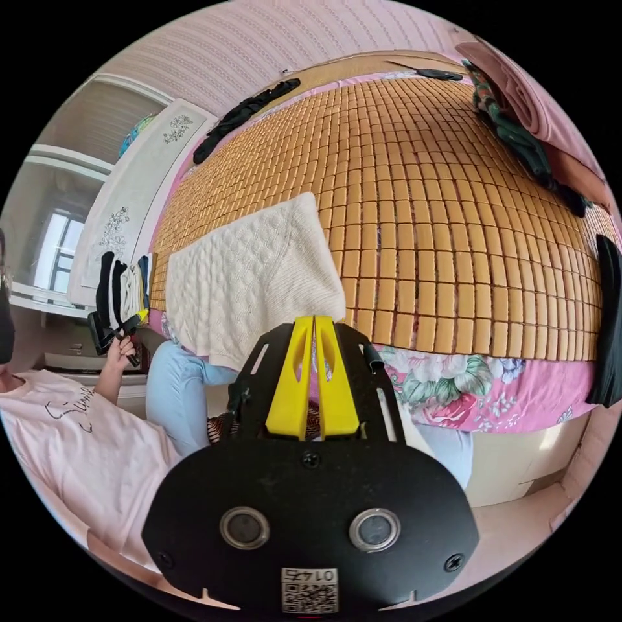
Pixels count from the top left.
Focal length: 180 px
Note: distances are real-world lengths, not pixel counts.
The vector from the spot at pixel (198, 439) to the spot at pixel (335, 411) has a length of 47.4 cm.
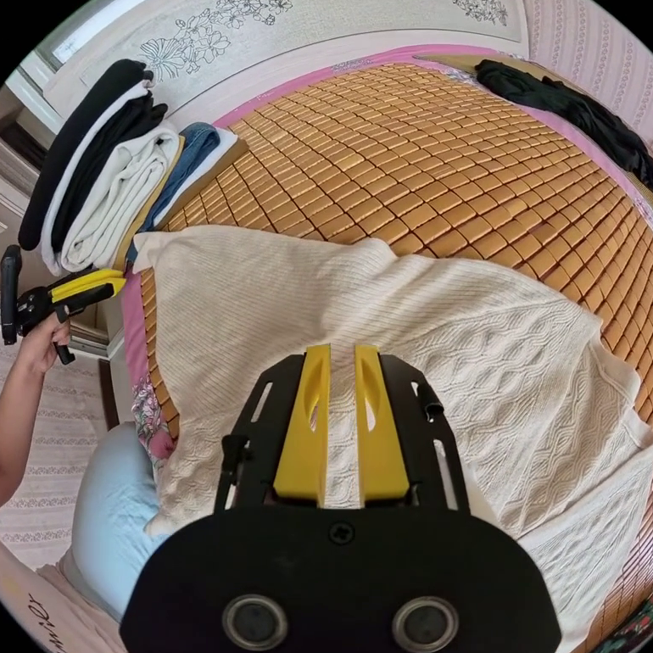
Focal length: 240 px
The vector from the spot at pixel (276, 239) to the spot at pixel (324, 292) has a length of 10.5 cm.
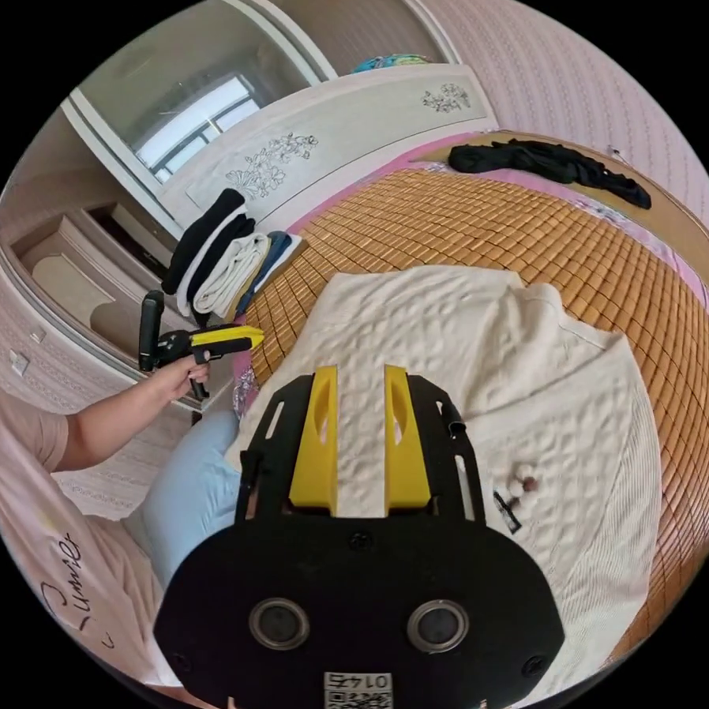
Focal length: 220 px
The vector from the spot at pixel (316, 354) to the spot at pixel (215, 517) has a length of 38.2 cm.
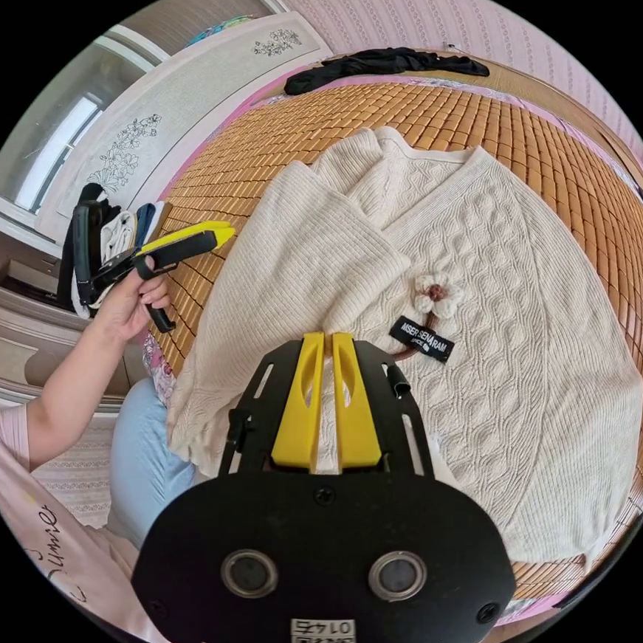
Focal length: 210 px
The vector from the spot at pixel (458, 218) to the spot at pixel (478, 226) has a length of 2.3 cm.
